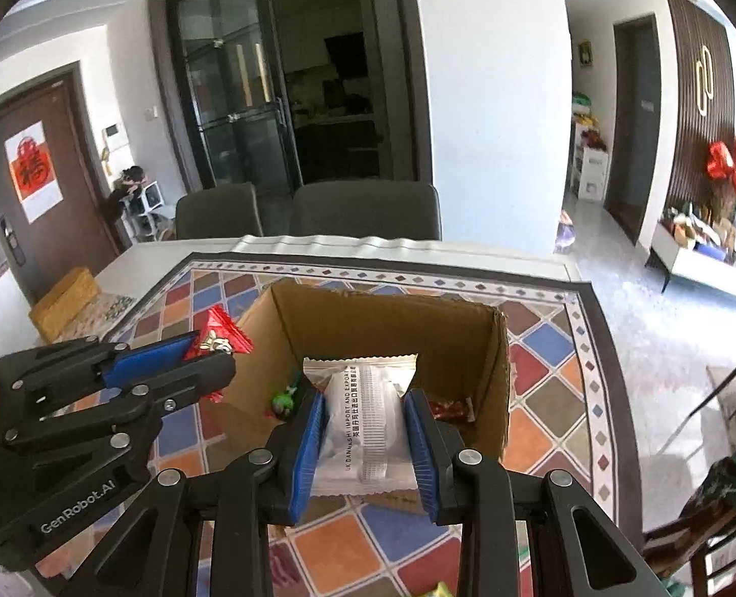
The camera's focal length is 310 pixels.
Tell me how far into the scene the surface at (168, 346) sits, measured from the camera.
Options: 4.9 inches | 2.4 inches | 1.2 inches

4.9 inches

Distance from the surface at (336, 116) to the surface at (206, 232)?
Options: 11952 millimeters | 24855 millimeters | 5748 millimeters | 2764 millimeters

2764 millimeters

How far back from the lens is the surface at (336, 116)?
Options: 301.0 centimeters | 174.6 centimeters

301.0 centimeters

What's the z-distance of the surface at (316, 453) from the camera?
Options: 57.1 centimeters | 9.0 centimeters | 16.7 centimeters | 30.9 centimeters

9.0 centimeters

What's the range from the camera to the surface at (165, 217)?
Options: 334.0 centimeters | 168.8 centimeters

168.8 centimeters

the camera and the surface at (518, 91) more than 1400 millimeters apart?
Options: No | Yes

No

